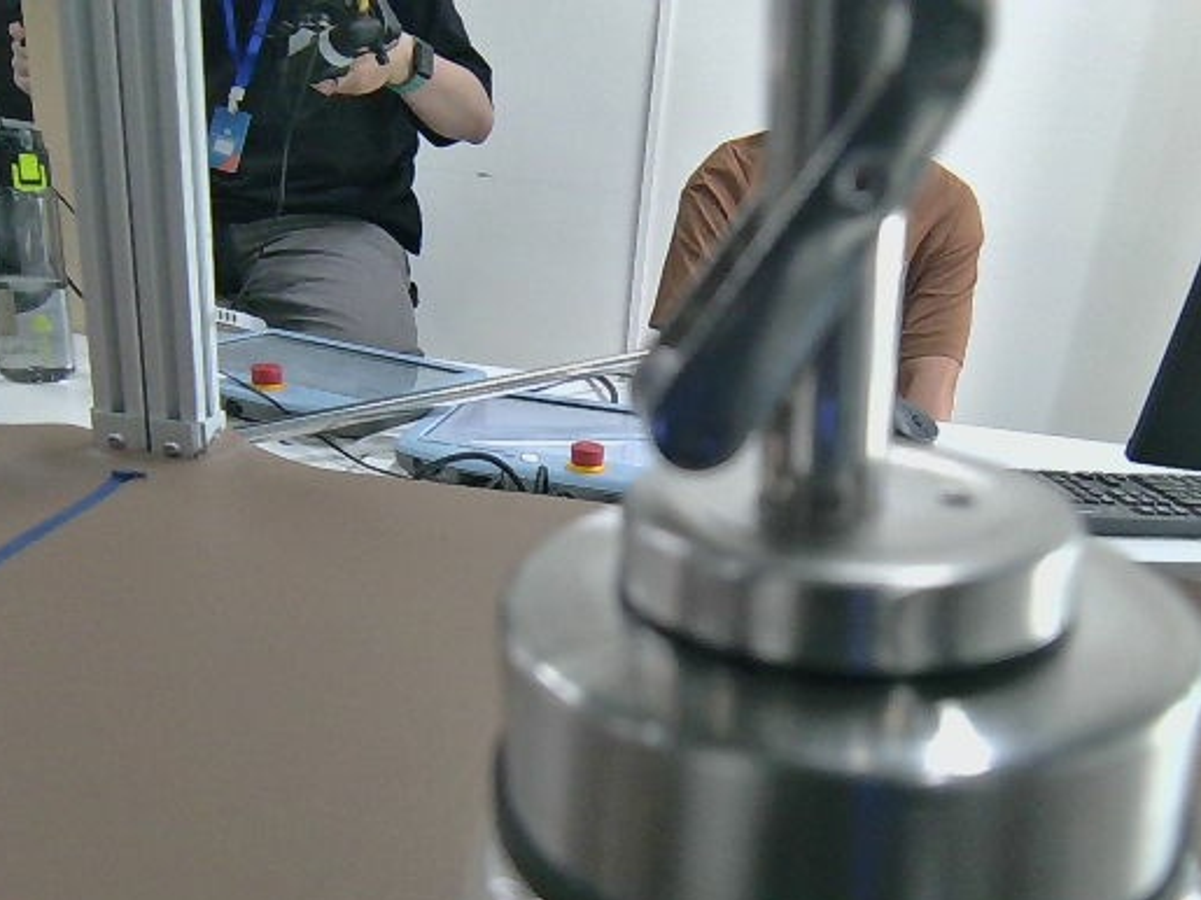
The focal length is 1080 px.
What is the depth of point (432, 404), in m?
1.023
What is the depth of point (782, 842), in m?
0.175
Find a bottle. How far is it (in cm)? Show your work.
Position in the image: (22, 273)
Opposite edges: (8, 124), (37, 381)
Span in pixels = sqrt((37 - 8)**2 + (381 - 124)**2) = 259 px
True span ~ 24.0 cm
Depth = focal length * true span / span in pixels = 1080 * 24.0 / 259 = 100.1 cm
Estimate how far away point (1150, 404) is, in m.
0.715
